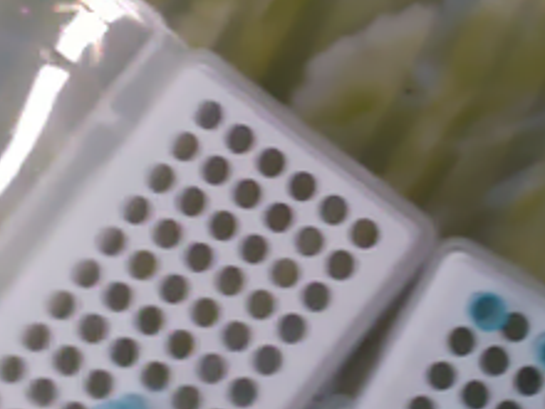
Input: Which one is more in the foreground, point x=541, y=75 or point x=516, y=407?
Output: Point x=516, y=407.
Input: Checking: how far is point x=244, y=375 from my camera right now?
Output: 29.9 cm.
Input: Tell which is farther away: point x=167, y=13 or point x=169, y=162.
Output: Point x=167, y=13.
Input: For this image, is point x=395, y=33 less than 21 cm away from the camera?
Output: No.
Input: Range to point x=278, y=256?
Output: 29.9 cm.
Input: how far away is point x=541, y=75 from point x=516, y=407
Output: 11.2 cm.
